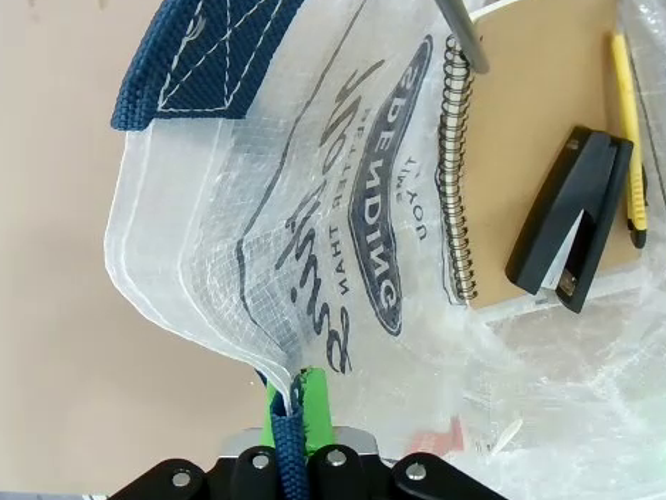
Along the viewing direction, how far away is the black stapler seen at x=572, y=218 in metres?
0.263
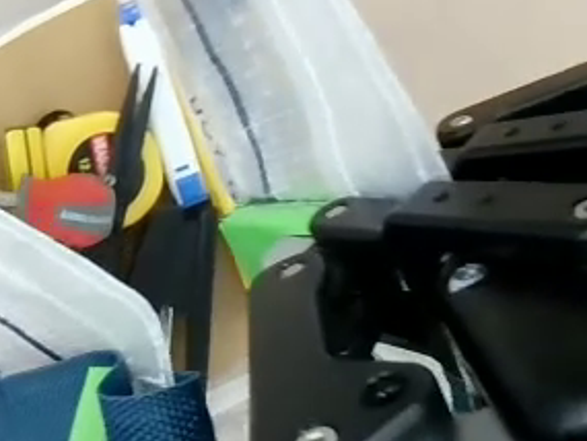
Along the viewing direction, how far away is the spot at pixel x=567, y=384 in metres?
0.071
